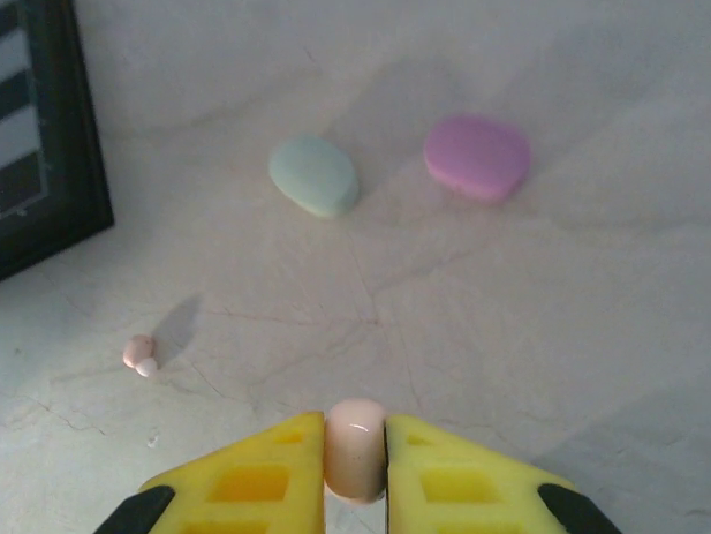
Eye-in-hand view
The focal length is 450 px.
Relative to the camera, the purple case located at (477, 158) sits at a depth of 10 inches.
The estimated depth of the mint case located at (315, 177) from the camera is 11 inches.
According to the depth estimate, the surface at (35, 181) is 12 inches from the camera.
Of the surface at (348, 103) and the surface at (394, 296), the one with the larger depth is the surface at (348, 103).
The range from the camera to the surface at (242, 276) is 12 inches.
